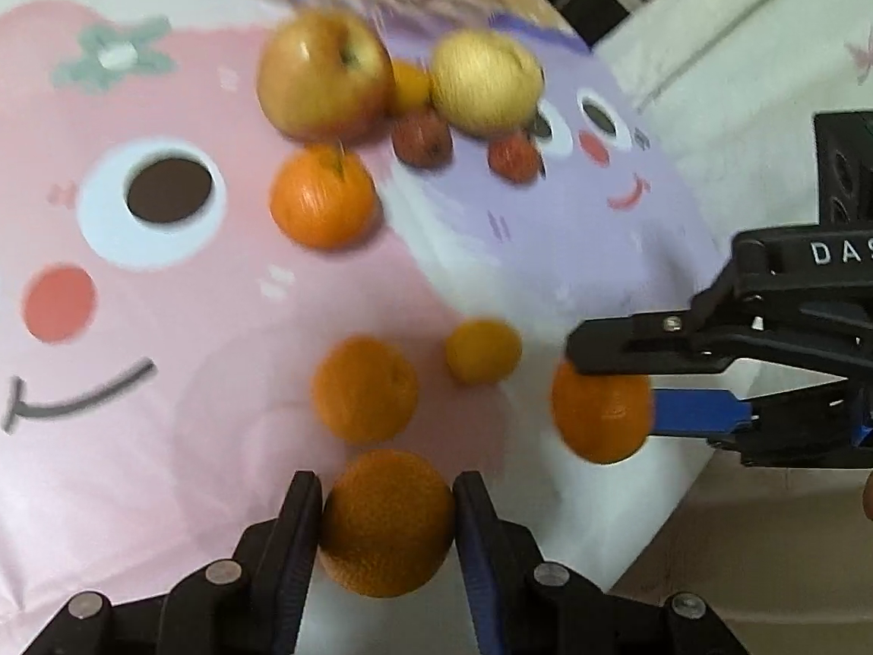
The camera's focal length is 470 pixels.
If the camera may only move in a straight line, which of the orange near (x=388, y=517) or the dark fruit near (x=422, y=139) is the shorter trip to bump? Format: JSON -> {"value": "the orange"}
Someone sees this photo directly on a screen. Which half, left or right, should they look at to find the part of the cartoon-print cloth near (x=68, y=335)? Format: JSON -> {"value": "left"}
